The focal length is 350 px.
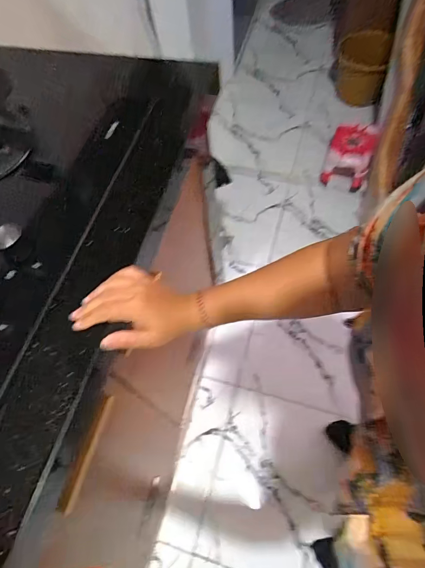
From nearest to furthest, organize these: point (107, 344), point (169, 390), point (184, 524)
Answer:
point (107, 344) < point (184, 524) < point (169, 390)

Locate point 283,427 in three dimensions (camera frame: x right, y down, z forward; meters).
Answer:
(0.236, 0.475, 1.172)

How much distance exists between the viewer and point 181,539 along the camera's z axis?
1055mm

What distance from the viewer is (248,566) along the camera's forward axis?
1012mm

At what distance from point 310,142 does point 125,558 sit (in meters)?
1.80

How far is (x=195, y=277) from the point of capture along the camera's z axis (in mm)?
1568

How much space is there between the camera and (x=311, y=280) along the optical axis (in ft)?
1.47

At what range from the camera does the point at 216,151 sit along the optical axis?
5.715 ft

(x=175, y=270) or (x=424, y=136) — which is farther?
(x=175, y=270)

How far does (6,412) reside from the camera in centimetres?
38.4

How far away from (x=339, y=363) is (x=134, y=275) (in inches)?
39.05

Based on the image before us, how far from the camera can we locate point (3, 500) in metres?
0.35

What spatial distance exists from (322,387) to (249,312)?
2.888ft

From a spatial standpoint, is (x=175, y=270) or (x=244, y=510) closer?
(x=244, y=510)

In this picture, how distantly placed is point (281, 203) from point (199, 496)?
1193 millimetres

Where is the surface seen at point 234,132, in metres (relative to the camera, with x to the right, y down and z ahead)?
(0.113, -0.764, 1.786)

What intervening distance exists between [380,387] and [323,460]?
0.96m

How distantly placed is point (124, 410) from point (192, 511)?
14.61 inches

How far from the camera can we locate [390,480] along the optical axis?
0.859ft

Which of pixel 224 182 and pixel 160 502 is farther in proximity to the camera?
pixel 224 182

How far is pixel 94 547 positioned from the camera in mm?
997

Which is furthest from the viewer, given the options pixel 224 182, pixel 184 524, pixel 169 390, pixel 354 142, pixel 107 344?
pixel 224 182

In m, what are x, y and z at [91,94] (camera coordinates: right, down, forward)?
(-0.297, -0.464, 0.867)
